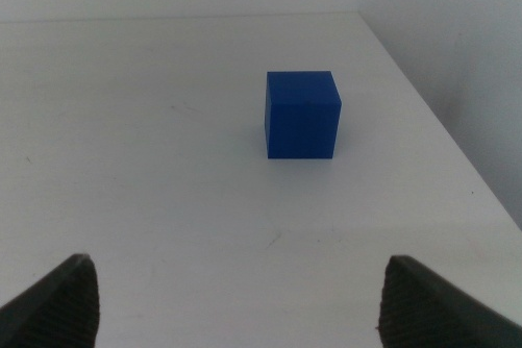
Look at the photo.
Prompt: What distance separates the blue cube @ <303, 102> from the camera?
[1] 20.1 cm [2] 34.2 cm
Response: [2]

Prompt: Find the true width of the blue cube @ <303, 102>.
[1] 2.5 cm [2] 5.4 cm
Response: [2]

